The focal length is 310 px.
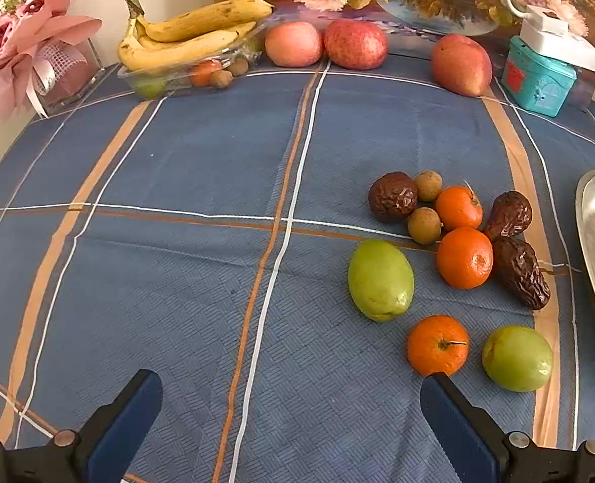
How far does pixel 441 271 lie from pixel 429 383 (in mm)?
99

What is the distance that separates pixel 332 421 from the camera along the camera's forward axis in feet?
0.490

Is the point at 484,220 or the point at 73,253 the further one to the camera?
the point at 73,253

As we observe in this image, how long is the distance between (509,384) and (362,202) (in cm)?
15.8

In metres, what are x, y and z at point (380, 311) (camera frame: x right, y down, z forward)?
(0.045, 0.037, 0.159)

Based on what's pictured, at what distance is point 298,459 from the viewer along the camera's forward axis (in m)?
0.139

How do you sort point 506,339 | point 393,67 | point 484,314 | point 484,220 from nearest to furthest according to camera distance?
point 506,339, point 484,314, point 484,220, point 393,67

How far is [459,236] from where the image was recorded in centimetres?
17.2

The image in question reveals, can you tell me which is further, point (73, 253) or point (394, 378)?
point (73, 253)

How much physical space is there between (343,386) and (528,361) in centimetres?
11.0

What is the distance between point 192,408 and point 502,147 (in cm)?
33.3

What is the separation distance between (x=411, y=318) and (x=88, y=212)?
0.294m

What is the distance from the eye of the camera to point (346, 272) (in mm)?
196

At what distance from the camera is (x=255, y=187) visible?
0.792ft

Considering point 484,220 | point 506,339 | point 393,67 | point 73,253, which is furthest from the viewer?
point 393,67

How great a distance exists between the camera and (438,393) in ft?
0.281

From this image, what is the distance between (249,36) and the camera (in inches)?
12.25

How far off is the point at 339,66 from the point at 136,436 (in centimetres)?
40.1

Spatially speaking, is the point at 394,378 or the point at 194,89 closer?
the point at 394,378

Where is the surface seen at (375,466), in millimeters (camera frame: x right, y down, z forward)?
(44, 120, 133)

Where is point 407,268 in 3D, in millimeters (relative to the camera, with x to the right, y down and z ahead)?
(62, 14, 168)

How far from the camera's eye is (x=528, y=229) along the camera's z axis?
0.201 metres

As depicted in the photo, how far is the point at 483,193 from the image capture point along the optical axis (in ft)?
0.718
